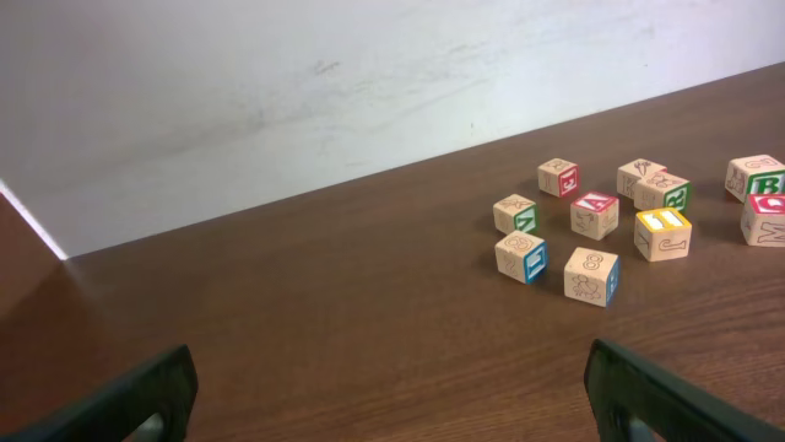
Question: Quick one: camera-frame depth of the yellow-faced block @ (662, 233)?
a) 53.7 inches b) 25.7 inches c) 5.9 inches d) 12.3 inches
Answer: d

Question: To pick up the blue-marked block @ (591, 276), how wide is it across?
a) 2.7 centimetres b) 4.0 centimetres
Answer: b

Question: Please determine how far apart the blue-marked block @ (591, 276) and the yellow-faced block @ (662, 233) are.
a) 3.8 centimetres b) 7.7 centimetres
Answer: b

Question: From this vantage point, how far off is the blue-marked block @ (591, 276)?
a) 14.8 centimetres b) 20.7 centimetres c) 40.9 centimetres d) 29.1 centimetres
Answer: d

